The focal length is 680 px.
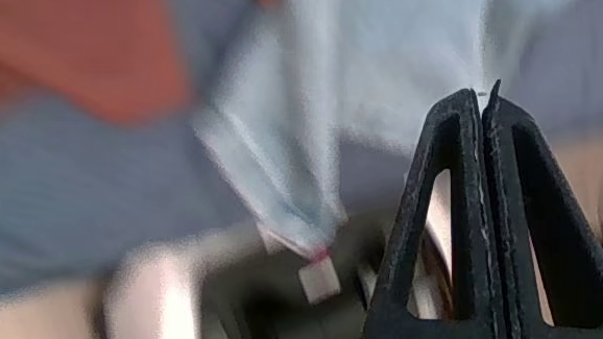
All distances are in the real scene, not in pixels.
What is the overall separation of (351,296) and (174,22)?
57.2cm

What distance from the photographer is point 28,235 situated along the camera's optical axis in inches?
15.29

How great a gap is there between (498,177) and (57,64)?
10.24 inches

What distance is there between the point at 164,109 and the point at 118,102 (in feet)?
0.066

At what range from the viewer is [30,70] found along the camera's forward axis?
31.3 cm

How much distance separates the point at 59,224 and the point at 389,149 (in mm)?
194

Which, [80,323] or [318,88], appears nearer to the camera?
[318,88]

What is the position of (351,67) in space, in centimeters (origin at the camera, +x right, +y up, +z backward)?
(3.0, 5.9, -38.9)

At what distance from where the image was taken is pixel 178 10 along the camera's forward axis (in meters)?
0.373

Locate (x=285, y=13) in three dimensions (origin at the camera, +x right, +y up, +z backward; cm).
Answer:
(-0.7, 8.3, -36.3)

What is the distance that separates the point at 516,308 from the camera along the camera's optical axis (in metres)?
0.082

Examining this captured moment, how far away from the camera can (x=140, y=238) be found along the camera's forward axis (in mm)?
409

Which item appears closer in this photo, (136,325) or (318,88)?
(318,88)

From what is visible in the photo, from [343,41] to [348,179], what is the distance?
9.9cm

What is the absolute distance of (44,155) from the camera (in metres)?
0.372

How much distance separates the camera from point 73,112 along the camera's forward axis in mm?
367

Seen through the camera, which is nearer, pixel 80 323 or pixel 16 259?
pixel 16 259

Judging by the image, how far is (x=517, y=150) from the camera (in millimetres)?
109

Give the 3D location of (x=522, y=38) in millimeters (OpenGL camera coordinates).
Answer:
(148, 88, -433)

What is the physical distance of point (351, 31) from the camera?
38.3 cm
